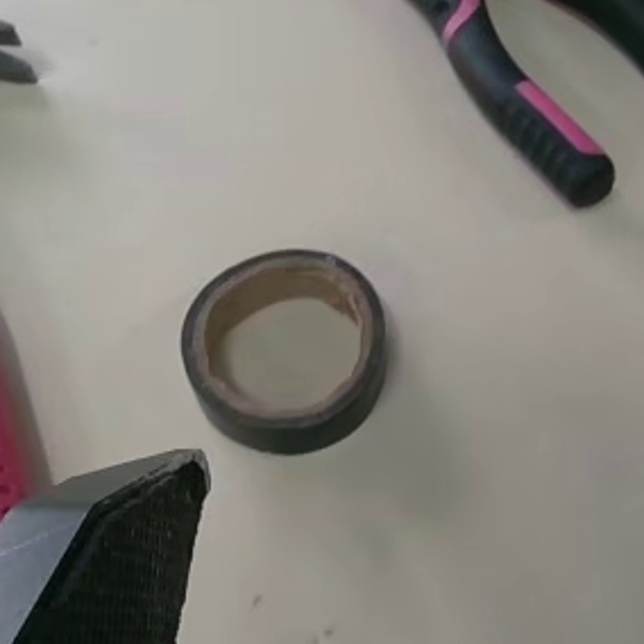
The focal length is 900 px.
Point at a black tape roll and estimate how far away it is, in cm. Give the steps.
Location: (261, 282)
Edges: (193, 385), (384, 321)
Size in the image = sqrt((384 - 193)^2 + (385 - 321)^2) = 201 px
True size: about 3.9 cm
Depth = focal length * true size / size in the image = 900 * 3.9 / 201 = 17.5 cm
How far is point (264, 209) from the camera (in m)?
0.202
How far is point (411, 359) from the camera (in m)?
0.186
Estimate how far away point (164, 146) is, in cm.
20.9
